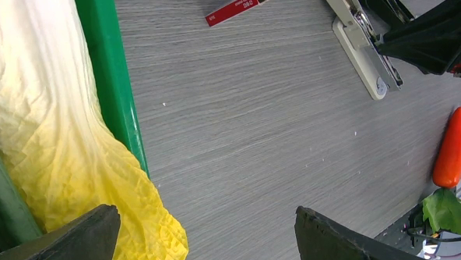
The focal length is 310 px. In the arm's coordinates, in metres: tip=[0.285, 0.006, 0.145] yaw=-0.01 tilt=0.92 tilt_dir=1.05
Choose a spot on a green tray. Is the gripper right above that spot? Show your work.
Green tray: at (95, 1)
Where the gripper would land: (165, 197)
Error right in the image ≈ -0.033 m
Error up in the image ≈ 0.116 m
Image right, in the arm's axes = (cos(yaw), sin(yaw)) = (cos(-0.01), sin(-0.01)) = (1.000, -0.010)
Image up, in the arm's axes = (-sin(yaw), cos(yaw)) = (0.010, 1.000)
Move = error right × image right + error up × image up = -0.033 × (1.000, -0.010) + 0.116 × (0.010, 1.000) = (-0.032, 0.116) m
Goal = tip + move = (0.285, 0.006) + (-0.032, 0.116) = (0.253, 0.122) m
Length of the move = √((-0.032)² + 0.116²) = 0.120 m
Lined up (within 0.02 m)? 0.120 ≥ 0.02, so no
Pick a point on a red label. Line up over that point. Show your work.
Red label: at (248, 1)
Where the gripper would land: (165, 197)
Error right in the image ≈ 0.084 m
Error up in the image ≈ 0.143 m
Image right, in the arm's axes = (cos(yaw), sin(yaw)) = (cos(-0.01), sin(-0.01)) = (1.000, -0.010)
Image up, in the arm's axes = (-sin(yaw), cos(yaw)) = (0.010, 1.000)
Move = error right × image right + error up × image up = 0.084 × (1.000, -0.010) + 0.143 × (0.010, 1.000) = (0.085, 0.142) m
Goal = tip + move = (0.285, 0.006) + (0.085, 0.142) = (0.370, 0.148) m
Length of the move = √(0.085² + 0.142²) = 0.165 m
Lined up before moving (within 0.02 m)? 0.165 ≥ 0.02, so no
